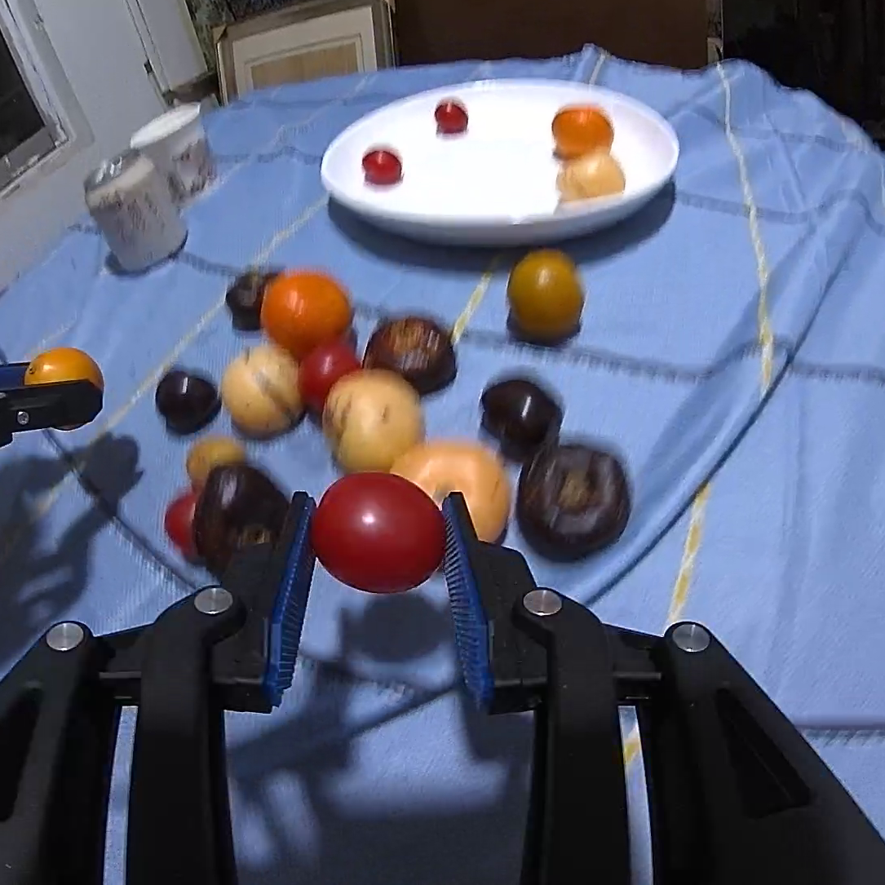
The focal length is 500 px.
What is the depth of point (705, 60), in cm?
84.1
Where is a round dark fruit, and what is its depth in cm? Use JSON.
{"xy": [188, 400], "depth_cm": 23.1}
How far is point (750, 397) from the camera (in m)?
0.16
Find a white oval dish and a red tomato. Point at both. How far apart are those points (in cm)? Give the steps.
White oval dish: at (488, 183), depth ≈ 32.7 cm
Red tomato: at (378, 529), depth ≈ 10.6 cm
Offset in the image plane ≈ 18.6 cm
Depth offset = 32.7 - 10.6 = 22.1 cm
Total distance = √(offset in the image plane² + depth offset²) = √(18.6² + 22.1²) = 28.9 cm
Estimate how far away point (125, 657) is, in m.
0.07
